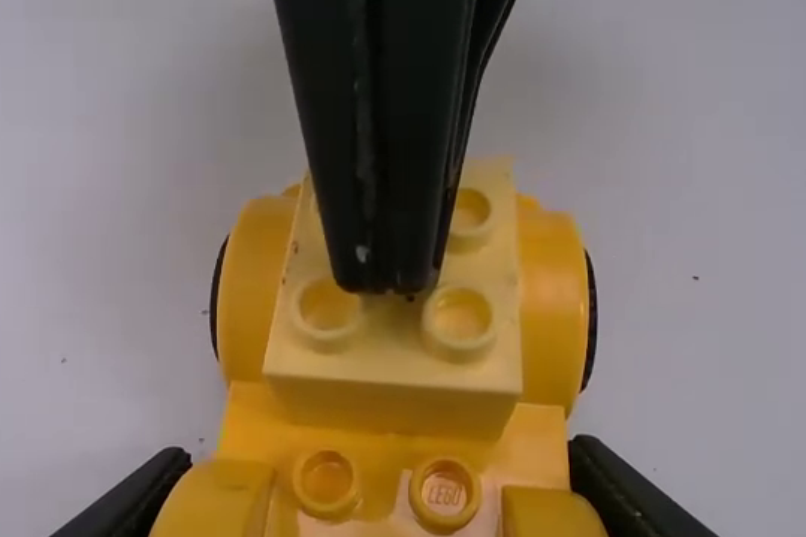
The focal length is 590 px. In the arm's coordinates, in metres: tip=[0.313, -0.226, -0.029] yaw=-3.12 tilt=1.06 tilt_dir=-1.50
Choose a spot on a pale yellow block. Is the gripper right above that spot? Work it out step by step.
Pale yellow block: at (398, 365)
Spot straight below the gripper: (376, 476)
Gap right in the picture ~ 0.006 m
Gap up in the picture ~ 0.005 m
Picture right, in the arm's axes = (cos(yaw), sin(yaw)) = (cos(-3.12), sin(-3.12)) = (-1.000, -0.022)
Picture up, in the arm's axes = (-sin(yaw), cos(yaw)) = (0.022, -1.000)
Move = gap right * picture right + gap up * picture up = 0.006 * (-1.000, -0.022) + 0.005 * (0.022, -1.000) = (-0.006, -0.005) m
Target = tip + move = (0.313, -0.226) + (-0.006, -0.005) = (0.307, -0.231) m
Length of the move = sqrt((-0.006)**2 + (-0.005)**2) = 0.008 m
Lined up (within 0.02 m)? 0.008 < 0.02, so yes
